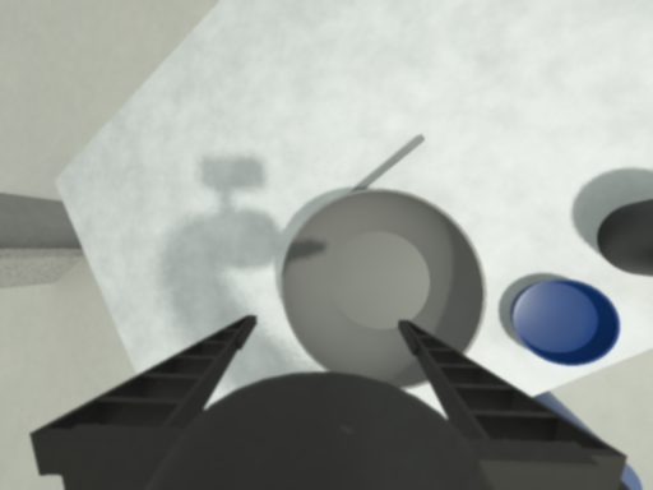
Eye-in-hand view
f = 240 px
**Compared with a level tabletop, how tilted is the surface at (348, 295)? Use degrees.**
0

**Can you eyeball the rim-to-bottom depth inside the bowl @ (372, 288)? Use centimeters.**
8.6

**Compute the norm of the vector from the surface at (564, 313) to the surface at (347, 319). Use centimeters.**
29.1

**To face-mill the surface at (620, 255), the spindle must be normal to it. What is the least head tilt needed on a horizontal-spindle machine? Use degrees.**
2

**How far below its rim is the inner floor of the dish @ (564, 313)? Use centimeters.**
2.1

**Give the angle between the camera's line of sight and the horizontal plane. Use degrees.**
74

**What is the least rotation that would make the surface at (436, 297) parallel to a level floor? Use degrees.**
47

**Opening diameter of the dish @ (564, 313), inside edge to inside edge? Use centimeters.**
10.2

